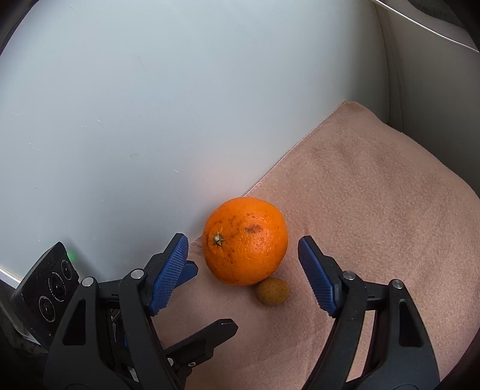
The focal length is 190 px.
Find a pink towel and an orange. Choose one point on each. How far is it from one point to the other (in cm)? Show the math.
Pink towel: pixel (380, 206), depth: about 9.8 cm
Orange: pixel (244, 237), depth: about 10.3 cm
Gap in the image plane: about 9.3 cm
Depth gap = 10.3 - 9.8 = 0.5 cm
Total distance = sqrt(gap in the image plane^2 + depth gap^2) = sqrt(9.3^2 + 0.5^2) = 9.3 cm
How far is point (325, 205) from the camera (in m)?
0.12
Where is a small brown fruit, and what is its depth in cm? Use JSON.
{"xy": [272, 291], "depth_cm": 10.5}
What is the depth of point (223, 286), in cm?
13.3
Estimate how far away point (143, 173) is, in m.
0.10
